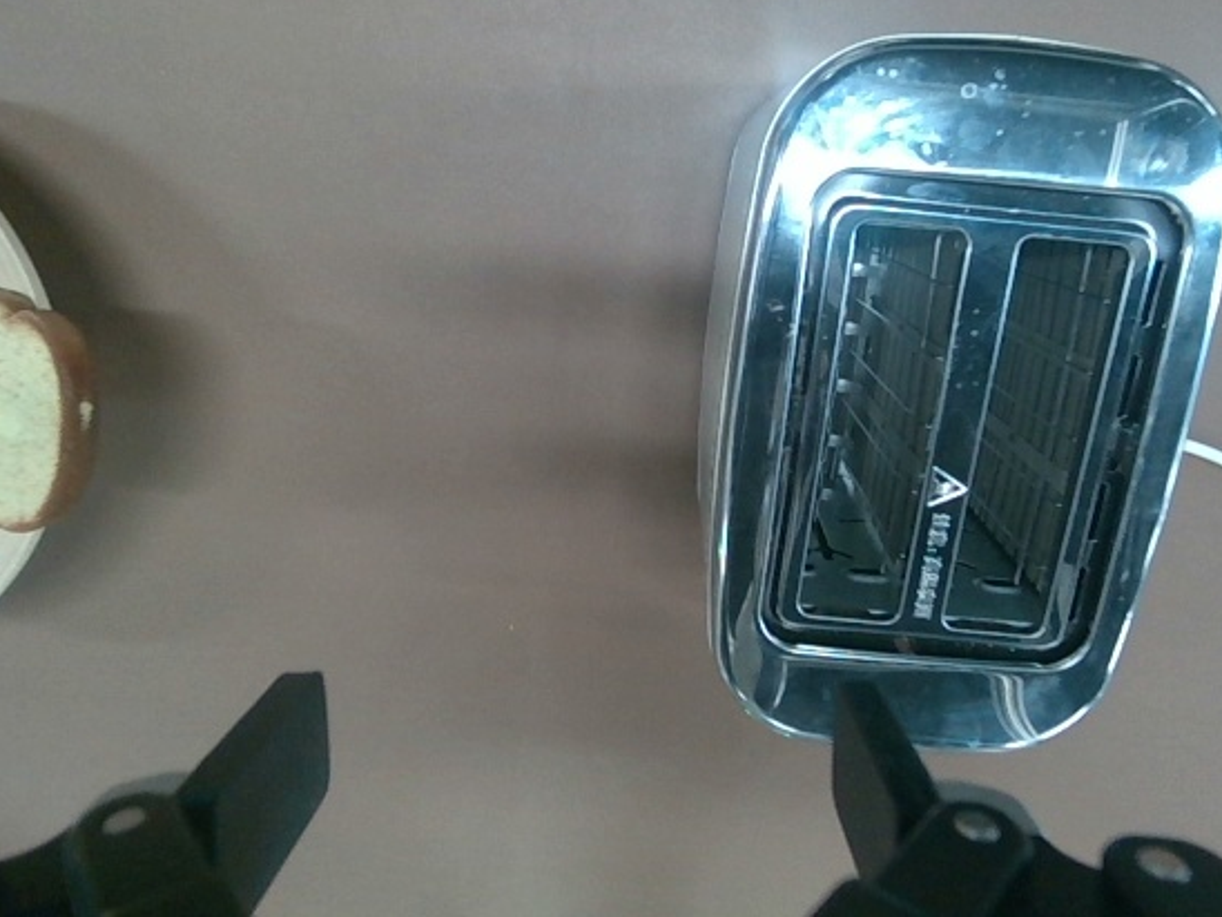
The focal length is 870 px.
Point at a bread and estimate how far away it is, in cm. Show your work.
Pixel: (7, 360)
Opposite edges: (11, 293), (11, 529)
Size in pixels = 529 - 293 = 236 px
Actual size ≈ 12.2 cm
Depth = focal length * actual size / size in pixels = 870 * 12.2 / 236 = 45.0 cm
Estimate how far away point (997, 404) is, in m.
0.360
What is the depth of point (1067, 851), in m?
0.539
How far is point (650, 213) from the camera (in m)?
0.449
